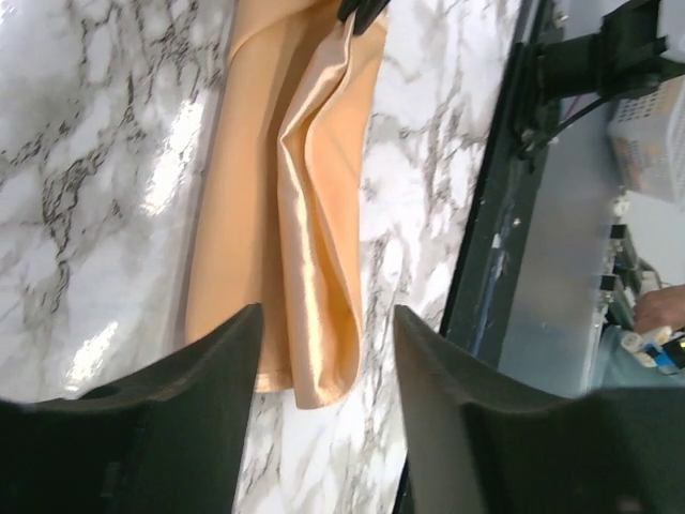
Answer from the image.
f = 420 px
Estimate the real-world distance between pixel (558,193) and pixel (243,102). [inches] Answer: 20 inches
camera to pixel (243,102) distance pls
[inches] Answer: 8 inches
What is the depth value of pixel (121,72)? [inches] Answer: 7 inches
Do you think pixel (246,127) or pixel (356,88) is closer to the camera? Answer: Pixel (246,127)
